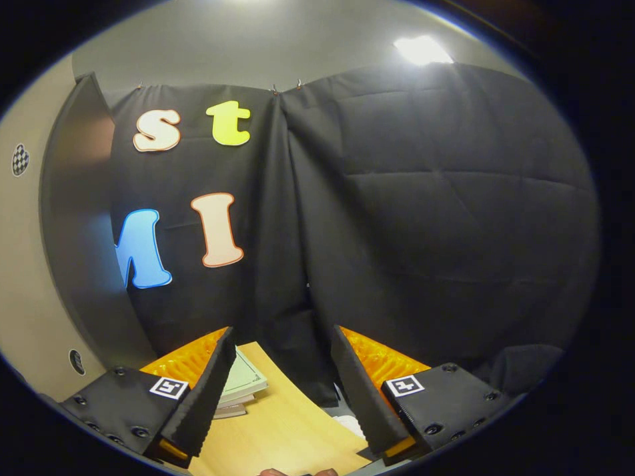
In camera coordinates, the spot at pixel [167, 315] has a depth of 602 millimeters.
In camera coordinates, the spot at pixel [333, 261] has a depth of 802 millimeters.
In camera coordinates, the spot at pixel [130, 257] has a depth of 498 millimeters.
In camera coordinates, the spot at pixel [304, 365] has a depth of 934 millimeters.
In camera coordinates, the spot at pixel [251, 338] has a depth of 875 millimeters.
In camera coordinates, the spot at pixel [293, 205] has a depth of 879 millimeters.
